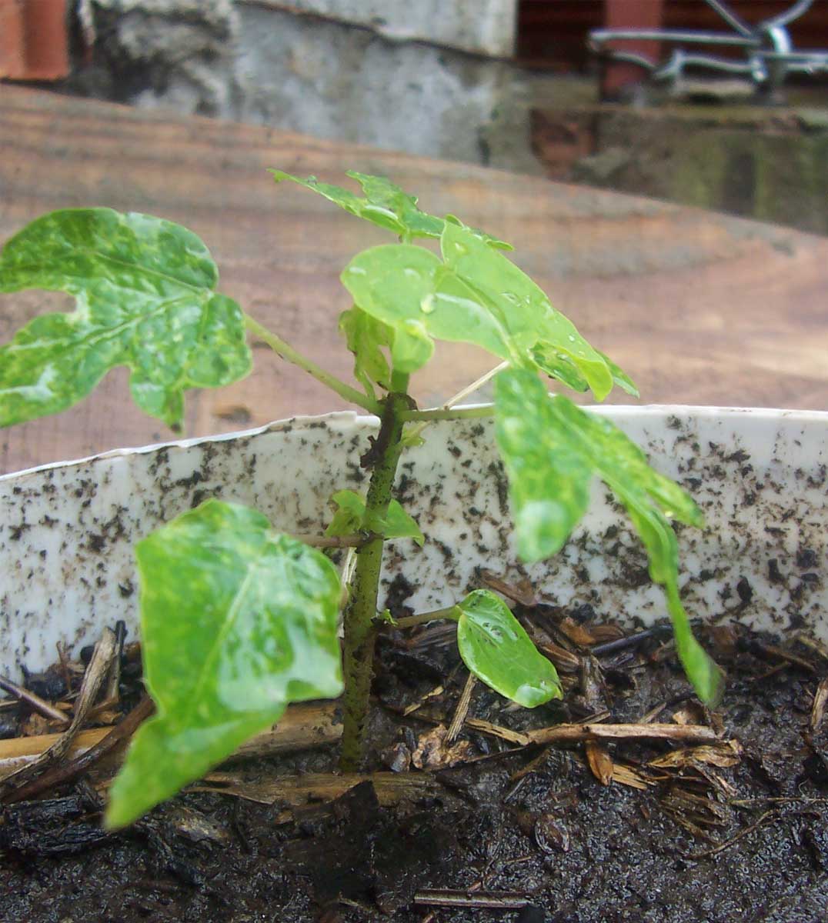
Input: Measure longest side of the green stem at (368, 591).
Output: Around 8.2 cm
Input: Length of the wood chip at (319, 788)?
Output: Around 5.8 cm
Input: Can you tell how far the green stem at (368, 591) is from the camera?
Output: Around 30.3 cm
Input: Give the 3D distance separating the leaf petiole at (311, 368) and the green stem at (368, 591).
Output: Around 5.3 cm
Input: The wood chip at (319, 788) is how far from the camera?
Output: Around 32.6 cm
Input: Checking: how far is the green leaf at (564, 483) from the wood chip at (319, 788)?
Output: Around 12.9 cm
